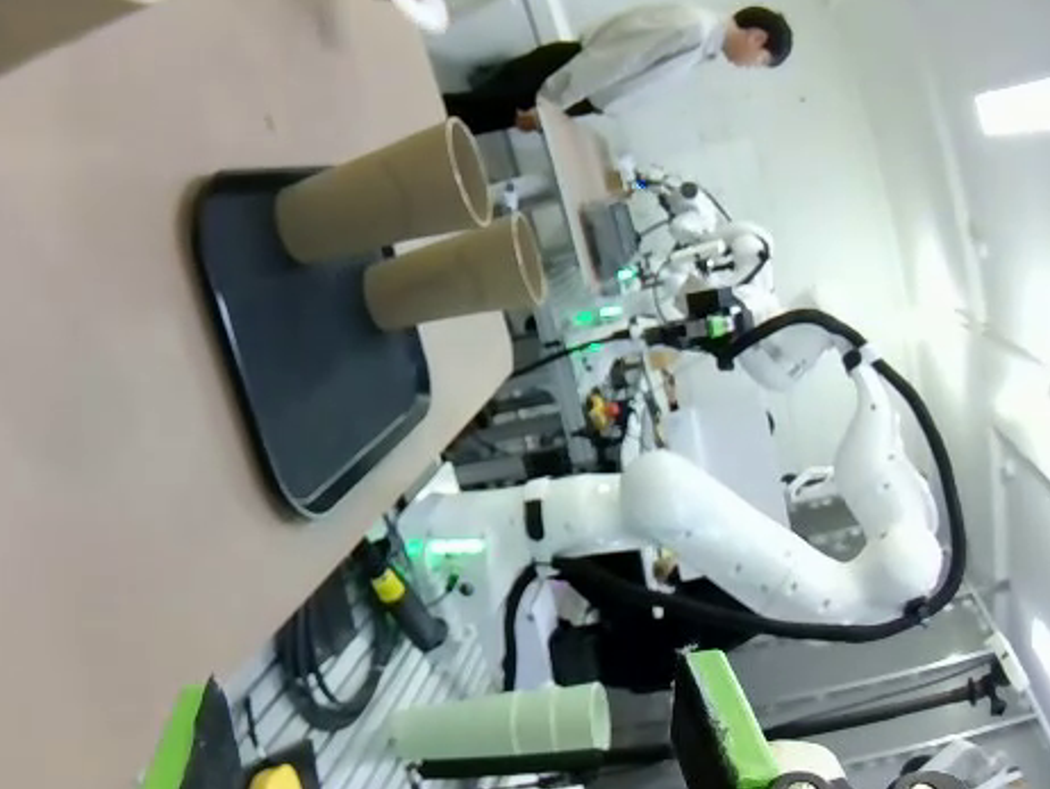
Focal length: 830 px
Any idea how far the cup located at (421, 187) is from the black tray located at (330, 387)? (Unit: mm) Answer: Just about 185 mm.
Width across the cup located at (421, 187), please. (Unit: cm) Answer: It measures about 7.2 cm.
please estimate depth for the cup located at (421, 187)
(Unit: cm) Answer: Somewhere near 59.3 cm.
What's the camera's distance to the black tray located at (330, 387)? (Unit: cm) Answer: It's 68.1 cm away.
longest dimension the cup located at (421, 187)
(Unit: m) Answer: Maybe 0.173 m.
